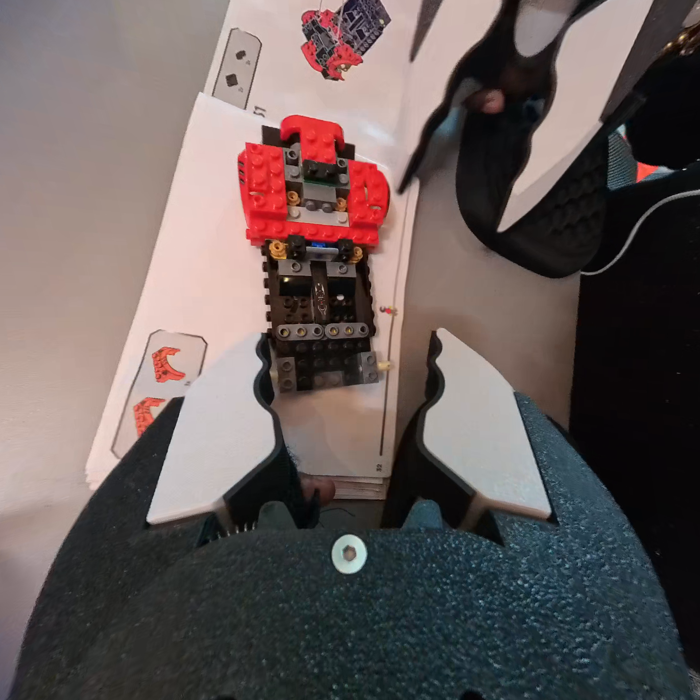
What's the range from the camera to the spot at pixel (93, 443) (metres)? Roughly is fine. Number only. 0.12
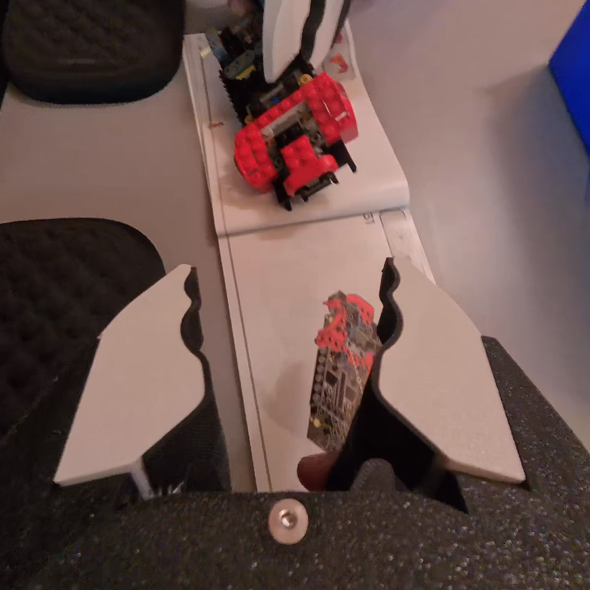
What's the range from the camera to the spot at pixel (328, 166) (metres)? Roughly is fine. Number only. 0.18
